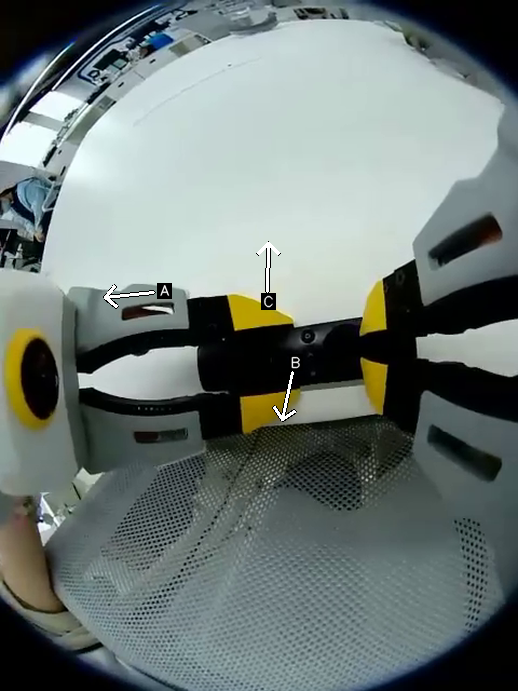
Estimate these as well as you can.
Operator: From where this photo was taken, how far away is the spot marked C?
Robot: Around 6 inches
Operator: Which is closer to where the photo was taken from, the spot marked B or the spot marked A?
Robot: The spot marked A
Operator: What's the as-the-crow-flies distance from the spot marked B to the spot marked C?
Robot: Around 5 inches
